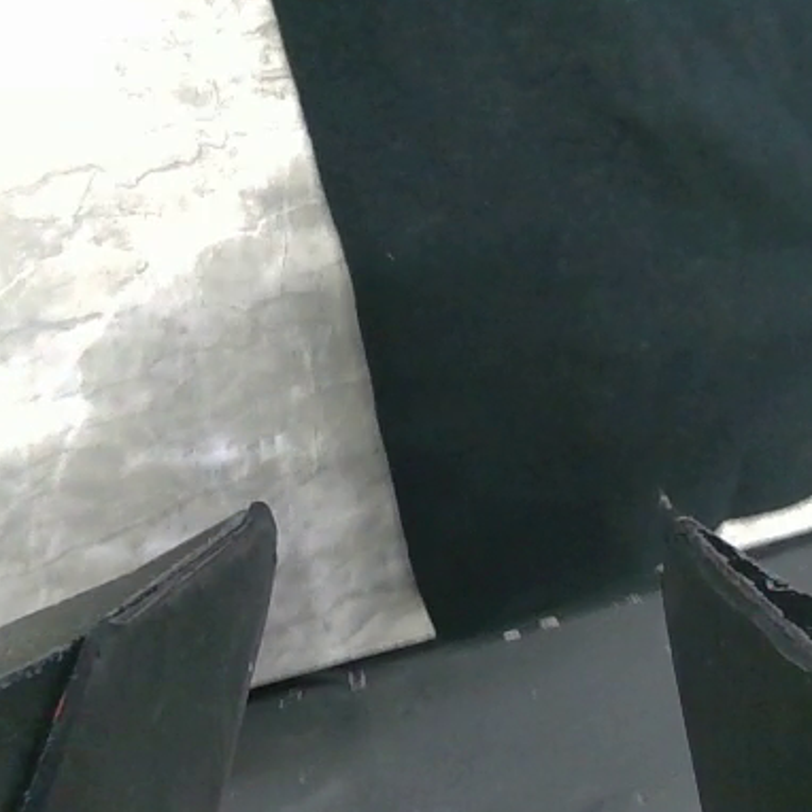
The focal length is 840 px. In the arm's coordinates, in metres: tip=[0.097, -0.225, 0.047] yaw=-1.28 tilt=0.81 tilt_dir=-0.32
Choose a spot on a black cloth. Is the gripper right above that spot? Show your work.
Black cloth: at (655, 166)
Going straight down, the gripper lands at: (379, 474)
Gap right in the image ≈ 0.069 m
Gap up in the image ≈ 0.068 m
Image right, in the arm's axes = (cos(yaw), sin(yaw)) = (cos(-1.28), sin(-1.28)) = (0.287, -0.958)
Image up, in the arm's axes = (-sin(yaw), cos(yaw)) = (0.958, 0.287)
Move = gap right × image right + gap up × image up = 0.069 × (0.287, -0.958) + 0.068 × (0.958, 0.287) = (0.085, -0.047) m
New position = tip + move = (0.097, -0.225) + (0.085, -0.047) = (0.182, -0.272) m
Length of the move = √(0.085² + (-0.047)²) = 0.097 m
Lined up (within 0.02 m)? 0.097 ≥ 0.02, so no
